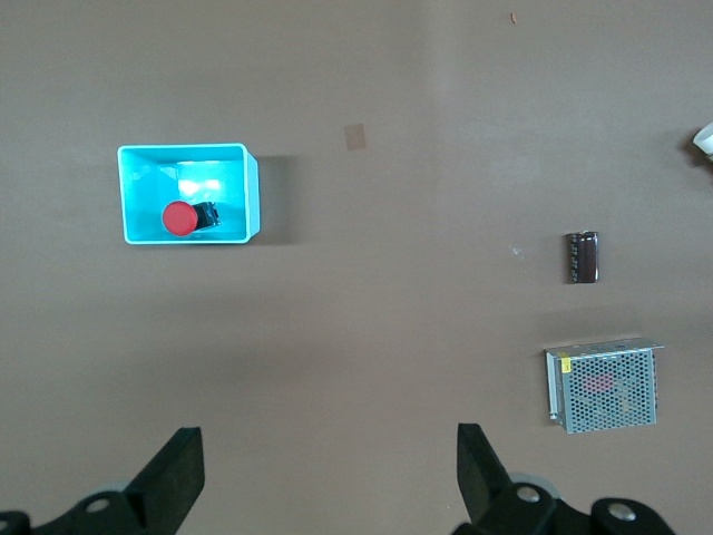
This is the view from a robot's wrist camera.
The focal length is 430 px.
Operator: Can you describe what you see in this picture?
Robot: Two black gripper fingers reach over a plain greyish-brown surface holding a bright blue bin with a red-topped button inside, a small dark cylindrical part, a perforated metal box and a white object at the right edge.
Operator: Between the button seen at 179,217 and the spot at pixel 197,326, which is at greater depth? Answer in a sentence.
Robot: That's the spot at pixel 197,326.
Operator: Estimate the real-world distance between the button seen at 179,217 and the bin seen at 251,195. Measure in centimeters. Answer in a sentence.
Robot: It comes to 8.0 cm.
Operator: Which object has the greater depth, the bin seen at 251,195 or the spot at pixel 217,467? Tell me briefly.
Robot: Farther: the spot at pixel 217,467
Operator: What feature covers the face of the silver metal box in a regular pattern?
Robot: Holes
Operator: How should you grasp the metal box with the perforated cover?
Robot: Firmly, by its opposite sides
